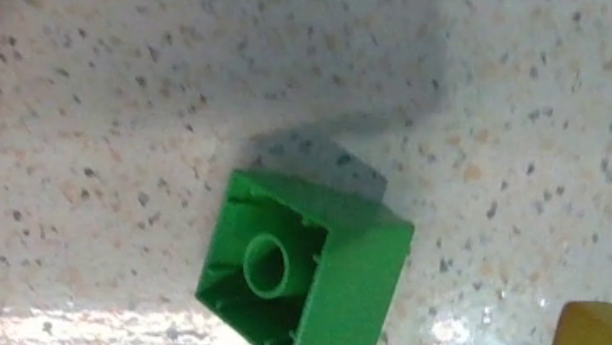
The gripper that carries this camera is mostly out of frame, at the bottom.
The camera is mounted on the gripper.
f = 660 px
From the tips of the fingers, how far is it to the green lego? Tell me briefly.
4.3 centimetres in a straight line.
